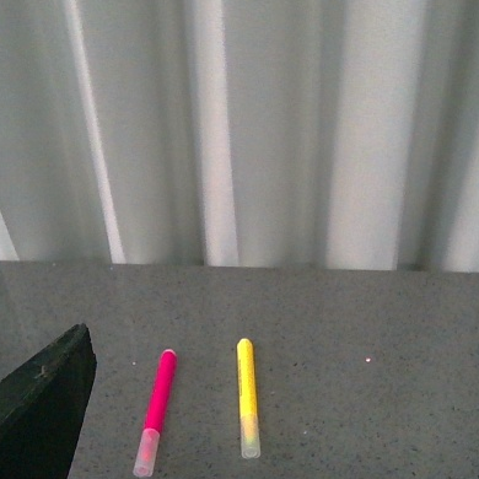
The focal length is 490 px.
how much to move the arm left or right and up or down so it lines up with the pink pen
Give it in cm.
left: 8.7 centimetres, then down: 28.6 centimetres
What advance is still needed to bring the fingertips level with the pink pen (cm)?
around 24.6 centimetres
